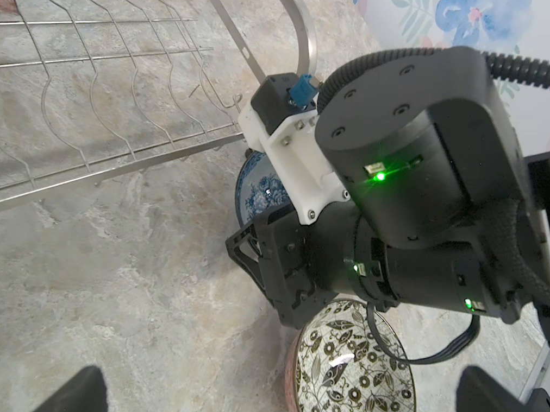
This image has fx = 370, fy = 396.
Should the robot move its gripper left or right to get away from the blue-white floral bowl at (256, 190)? Right.
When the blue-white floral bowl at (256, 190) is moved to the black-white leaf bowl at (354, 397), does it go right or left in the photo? Right.
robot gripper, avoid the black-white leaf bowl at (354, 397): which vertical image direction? Up.
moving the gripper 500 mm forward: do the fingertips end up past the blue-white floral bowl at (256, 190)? Yes.
